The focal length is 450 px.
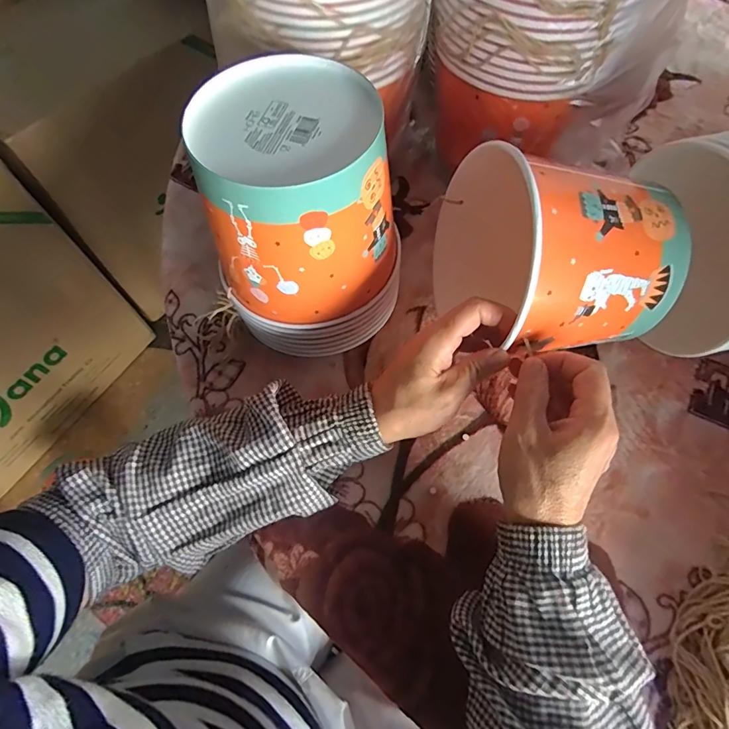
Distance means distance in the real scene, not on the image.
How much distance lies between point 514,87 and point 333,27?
155mm

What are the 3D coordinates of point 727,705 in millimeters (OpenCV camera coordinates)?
(225, 211, 276)

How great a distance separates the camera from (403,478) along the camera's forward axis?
1.196ft

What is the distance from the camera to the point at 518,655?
0.25 m

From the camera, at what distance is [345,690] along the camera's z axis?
0.48 metres

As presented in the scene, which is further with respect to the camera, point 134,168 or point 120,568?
point 134,168

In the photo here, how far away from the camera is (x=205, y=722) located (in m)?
0.32

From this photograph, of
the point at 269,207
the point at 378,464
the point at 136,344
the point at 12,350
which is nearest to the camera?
the point at 269,207

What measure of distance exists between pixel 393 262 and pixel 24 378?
38.67 inches

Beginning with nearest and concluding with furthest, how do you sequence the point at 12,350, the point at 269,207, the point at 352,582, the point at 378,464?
1. the point at 269,207
2. the point at 352,582
3. the point at 378,464
4. the point at 12,350

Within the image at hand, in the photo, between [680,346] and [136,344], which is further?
[136,344]

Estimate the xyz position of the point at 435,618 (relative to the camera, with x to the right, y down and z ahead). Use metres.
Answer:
(0.051, 0.181, 0.318)

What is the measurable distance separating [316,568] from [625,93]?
472mm

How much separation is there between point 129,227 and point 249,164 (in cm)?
87.9

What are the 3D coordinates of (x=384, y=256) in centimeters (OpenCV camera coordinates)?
(1.6, -8.7, 35.8)

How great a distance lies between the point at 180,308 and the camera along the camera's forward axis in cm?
44.0

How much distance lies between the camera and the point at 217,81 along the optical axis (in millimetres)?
304

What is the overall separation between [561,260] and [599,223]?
0.04 m

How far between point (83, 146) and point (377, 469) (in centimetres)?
87.1

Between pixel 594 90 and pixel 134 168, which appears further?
pixel 134 168

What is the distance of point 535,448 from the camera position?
0.882 ft

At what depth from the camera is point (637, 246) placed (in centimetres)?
29.7

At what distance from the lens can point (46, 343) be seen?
0.98 meters
